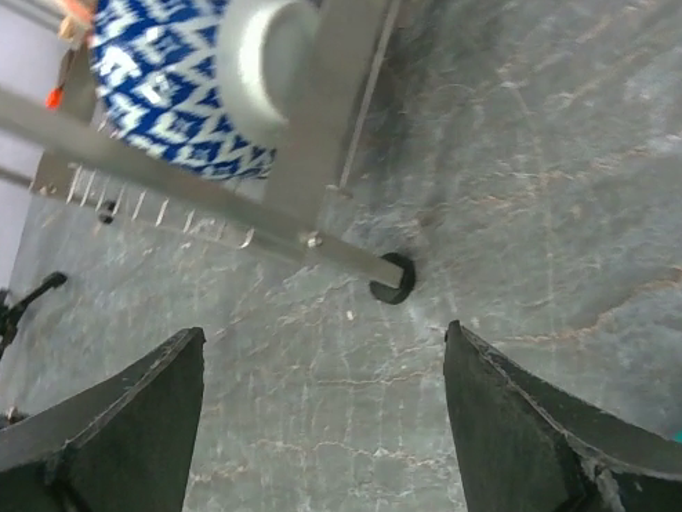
Q: Along the approach direction, how far must the gripper still advance to reach the blue floral bowl at x=205, y=21 in millimeters?
A: 132
Q: Is the blue floral bowl at x=205, y=21 leftward or rightward of the gripper?
A: left
